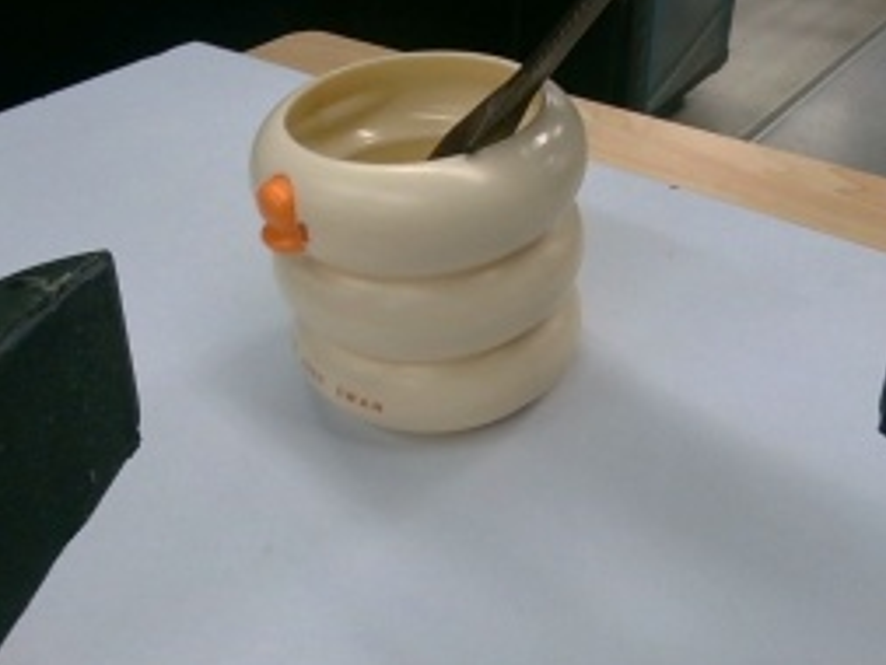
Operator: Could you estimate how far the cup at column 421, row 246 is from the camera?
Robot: 8.1 in, roughly.
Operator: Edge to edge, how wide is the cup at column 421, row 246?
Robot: My estimate is 3.8 in.
